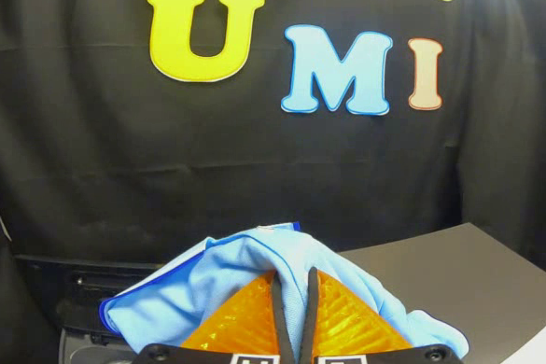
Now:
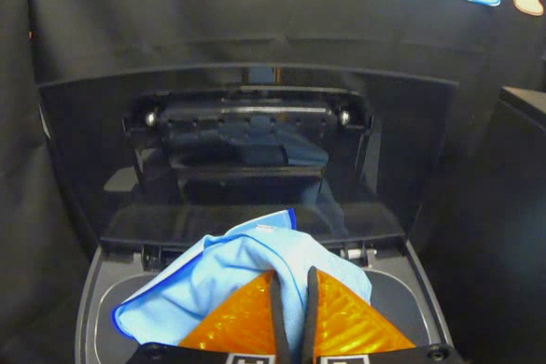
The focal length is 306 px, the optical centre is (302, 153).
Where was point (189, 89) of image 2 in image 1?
[95, 271]
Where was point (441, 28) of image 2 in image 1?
[329, 144]
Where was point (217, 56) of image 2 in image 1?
[132, 183]
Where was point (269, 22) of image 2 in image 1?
[172, 155]
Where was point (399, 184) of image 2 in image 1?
hidden
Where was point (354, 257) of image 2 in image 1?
hidden
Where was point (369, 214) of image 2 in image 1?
hidden
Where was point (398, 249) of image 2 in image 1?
hidden
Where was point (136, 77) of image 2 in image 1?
[67, 263]
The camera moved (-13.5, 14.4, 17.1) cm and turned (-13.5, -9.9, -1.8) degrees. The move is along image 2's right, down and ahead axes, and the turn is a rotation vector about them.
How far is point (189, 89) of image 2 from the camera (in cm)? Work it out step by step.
Match in image 1: (95, 271)
Lens distortion: too large to triangulate
Depth: about 21.1 cm
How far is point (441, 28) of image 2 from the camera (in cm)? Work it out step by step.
Match in image 1: (329, 144)
Lens distortion: too large to triangulate
Depth: about 69.8 cm
